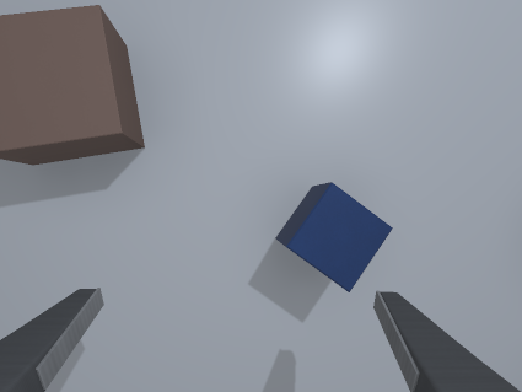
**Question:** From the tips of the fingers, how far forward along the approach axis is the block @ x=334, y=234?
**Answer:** 3.3 centimeters ahead.

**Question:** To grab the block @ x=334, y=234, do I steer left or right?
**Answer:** It's right for the block @ x=334, y=234.

